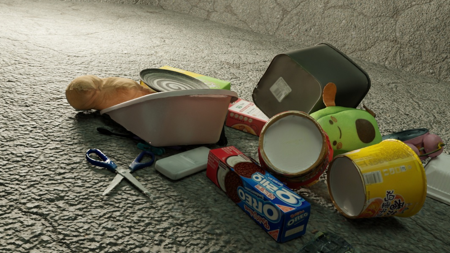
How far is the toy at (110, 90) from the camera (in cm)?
88.7
